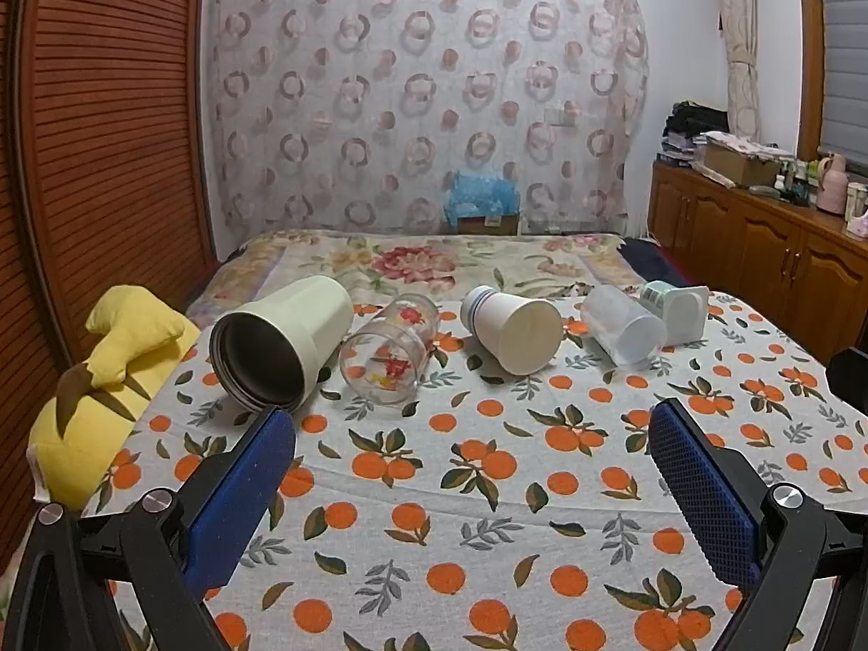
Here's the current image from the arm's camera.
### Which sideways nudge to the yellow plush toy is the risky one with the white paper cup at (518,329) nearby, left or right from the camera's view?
right

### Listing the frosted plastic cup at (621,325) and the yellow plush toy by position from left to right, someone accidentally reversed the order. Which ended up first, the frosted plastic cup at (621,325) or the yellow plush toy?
the frosted plastic cup

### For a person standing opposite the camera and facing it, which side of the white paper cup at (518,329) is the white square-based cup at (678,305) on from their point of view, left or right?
left

